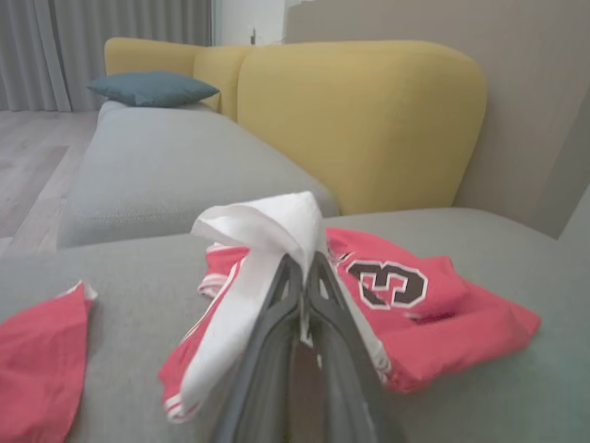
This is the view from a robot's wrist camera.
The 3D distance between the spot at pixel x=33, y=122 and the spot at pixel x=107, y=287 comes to 3024 millimeters.
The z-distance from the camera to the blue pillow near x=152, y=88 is 1466 millimeters.
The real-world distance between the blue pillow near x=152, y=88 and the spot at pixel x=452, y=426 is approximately 1686 millimeters.
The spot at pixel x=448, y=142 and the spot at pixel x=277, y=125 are 617 millimeters apart.
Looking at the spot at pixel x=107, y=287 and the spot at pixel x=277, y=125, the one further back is the spot at pixel x=277, y=125.
